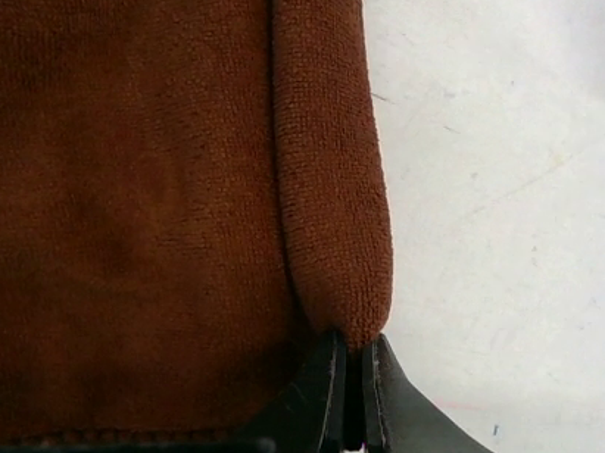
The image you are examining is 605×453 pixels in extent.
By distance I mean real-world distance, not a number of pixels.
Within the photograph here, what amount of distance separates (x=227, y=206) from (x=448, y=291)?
0.336ft

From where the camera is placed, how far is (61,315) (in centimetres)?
15.5

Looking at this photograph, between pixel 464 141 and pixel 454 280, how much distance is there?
0.053m

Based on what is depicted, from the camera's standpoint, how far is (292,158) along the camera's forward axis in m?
0.148

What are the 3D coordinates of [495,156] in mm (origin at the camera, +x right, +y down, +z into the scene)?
(77, -28, 227)

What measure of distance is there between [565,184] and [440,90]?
0.251ft

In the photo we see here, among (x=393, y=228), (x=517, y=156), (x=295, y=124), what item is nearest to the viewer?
(x=295, y=124)

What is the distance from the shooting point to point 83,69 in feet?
0.521

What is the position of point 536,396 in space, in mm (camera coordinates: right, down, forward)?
(102, 74, 238)

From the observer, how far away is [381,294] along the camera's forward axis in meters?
0.142

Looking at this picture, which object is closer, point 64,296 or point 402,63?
point 64,296

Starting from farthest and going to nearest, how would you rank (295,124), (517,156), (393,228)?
(517,156) > (393,228) > (295,124)

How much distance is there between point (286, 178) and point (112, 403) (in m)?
0.076

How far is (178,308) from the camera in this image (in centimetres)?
15.6

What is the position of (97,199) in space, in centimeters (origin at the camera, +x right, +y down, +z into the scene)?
(-5.3, -0.7, 15.8)

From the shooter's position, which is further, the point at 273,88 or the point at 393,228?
the point at 393,228

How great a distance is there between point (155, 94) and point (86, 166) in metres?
0.026

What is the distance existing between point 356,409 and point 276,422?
4.1 cm

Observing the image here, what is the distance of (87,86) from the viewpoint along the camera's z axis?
0.523ft

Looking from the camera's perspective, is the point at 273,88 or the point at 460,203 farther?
the point at 460,203

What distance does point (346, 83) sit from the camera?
150mm

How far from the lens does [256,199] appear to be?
15.5 cm

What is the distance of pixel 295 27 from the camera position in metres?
0.153
